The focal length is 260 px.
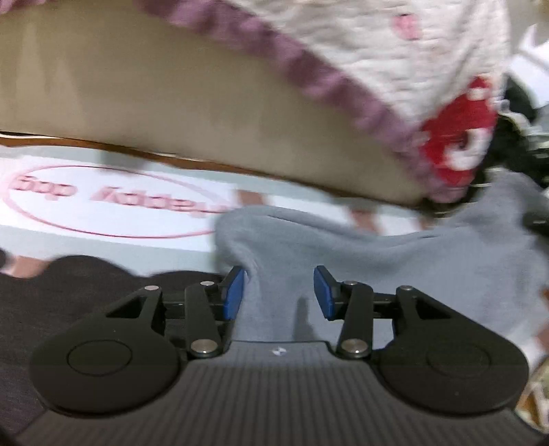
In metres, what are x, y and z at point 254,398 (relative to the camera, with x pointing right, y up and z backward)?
(-0.005, -0.039, -0.044)

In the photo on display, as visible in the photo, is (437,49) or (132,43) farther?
(437,49)

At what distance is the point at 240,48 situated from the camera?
0.229m

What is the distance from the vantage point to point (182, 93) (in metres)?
0.264

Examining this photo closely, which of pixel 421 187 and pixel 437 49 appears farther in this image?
pixel 421 187

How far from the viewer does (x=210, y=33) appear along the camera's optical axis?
207 mm

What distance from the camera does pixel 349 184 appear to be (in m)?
0.431

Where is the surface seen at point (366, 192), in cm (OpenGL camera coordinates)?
(16.7, 4.1, -45.5)

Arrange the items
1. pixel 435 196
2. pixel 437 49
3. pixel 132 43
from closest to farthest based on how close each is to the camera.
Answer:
pixel 132 43
pixel 437 49
pixel 435 196

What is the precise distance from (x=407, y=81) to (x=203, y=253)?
0.329 metres

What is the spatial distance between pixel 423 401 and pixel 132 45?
1.113 ft

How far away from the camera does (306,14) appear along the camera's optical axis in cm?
21.5

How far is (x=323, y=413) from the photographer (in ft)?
0.129

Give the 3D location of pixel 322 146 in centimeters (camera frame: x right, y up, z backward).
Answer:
(6.8, 10.1, -36.5)

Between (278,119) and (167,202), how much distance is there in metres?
0.174

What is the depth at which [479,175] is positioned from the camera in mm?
465

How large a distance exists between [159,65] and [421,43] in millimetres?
333

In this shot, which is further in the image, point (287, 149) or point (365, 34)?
point (287, 149)

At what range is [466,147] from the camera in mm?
390

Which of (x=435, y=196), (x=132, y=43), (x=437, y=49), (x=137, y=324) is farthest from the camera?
(x=435, y=196)

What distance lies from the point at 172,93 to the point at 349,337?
0.983 ft

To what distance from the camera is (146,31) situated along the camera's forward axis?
197mm

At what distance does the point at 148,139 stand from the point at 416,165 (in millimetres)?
441
